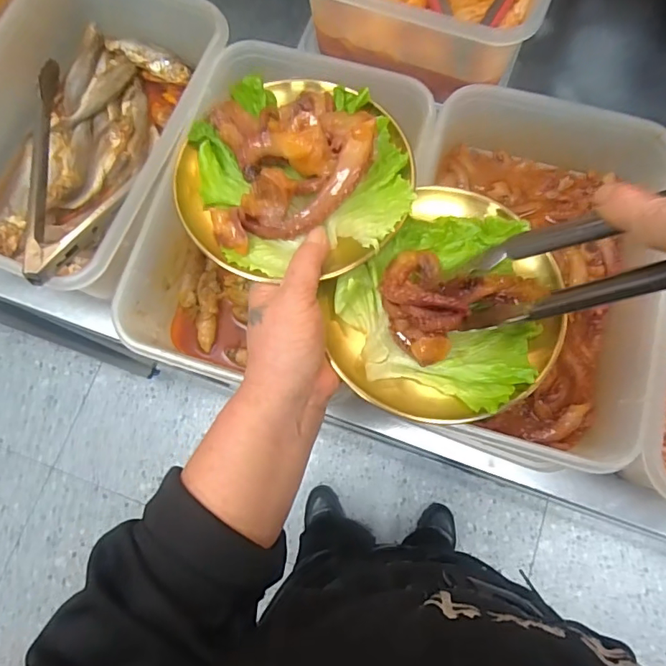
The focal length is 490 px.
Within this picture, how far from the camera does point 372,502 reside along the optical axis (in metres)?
1.229

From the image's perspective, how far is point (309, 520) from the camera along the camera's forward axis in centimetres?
120.2

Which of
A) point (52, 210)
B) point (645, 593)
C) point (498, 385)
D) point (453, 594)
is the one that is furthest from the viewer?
point (645, 593)

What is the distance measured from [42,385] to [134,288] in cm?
107.5

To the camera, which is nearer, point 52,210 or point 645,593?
point 52,210

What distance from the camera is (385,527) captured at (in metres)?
1.210

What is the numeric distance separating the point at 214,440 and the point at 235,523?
48 millimetres

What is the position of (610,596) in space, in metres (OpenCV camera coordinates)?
(0.661, 0.627, 1.176)

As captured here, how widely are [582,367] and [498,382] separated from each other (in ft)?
0.606

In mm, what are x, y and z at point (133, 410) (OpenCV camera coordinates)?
(-521, 202, 1292)

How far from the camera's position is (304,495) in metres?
1.240

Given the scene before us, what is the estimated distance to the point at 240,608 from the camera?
0.273m

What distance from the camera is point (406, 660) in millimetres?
212

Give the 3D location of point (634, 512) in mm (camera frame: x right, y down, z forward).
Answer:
(283, 168, 464)

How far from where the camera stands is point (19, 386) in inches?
50.98

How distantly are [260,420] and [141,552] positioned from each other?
96 mm

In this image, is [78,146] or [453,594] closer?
[453,594]

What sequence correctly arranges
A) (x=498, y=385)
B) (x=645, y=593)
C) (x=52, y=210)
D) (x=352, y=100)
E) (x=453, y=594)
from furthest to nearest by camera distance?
(x=645, y=593) → (x=52, y=210) → (x=352, y=100) → (x=498, y=385) → (x=453, y=594)

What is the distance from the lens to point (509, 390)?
312 mm

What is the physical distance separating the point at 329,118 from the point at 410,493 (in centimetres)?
105.8

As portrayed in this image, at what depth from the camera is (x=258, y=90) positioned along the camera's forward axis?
13.78 inches

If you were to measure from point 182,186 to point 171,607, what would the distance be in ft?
0.861

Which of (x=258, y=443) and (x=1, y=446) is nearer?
(x=258, y=443)
